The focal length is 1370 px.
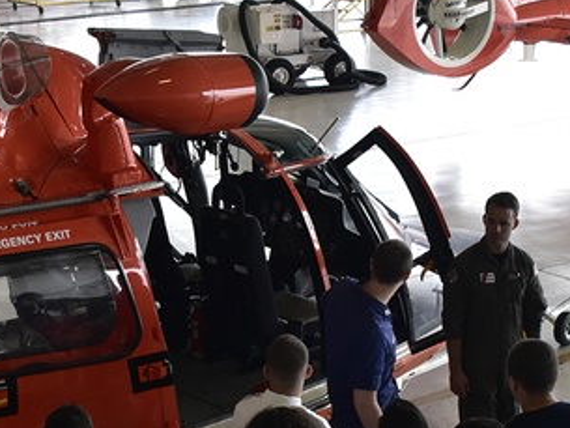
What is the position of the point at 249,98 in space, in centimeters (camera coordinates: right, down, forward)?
(-15, -49, 588)

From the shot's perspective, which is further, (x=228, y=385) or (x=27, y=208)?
(x=228, y=385)

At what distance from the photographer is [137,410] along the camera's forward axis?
5765 millimetres

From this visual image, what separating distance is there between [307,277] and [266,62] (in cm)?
1066

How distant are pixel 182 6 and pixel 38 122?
74.8ft

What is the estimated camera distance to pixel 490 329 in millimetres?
6501

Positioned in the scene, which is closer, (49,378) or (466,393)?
(49,378)

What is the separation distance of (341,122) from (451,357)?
34.0 feet

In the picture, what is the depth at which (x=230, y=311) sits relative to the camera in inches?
291

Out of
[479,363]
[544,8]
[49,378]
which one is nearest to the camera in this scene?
[49,378]

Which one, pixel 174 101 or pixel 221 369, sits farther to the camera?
pixel 221 369

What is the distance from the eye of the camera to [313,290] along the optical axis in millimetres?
7575

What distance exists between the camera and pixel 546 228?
39.7ft

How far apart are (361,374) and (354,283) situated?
1.32 ft

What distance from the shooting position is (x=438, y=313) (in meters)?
7.81

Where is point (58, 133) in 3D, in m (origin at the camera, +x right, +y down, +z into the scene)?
(-0.95, -0.34, 5.83)

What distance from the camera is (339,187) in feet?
25.1

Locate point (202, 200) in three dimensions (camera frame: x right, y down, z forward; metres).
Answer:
(-0.49, -0.08, 8.28)

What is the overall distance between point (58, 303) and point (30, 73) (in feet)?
3.10

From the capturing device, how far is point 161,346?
19.2 ft

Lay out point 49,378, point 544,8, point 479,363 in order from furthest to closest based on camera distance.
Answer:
point 544,8, point 479,363, point 49,378

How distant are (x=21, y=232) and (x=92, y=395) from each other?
0.73 m

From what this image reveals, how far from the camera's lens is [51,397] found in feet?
18.2
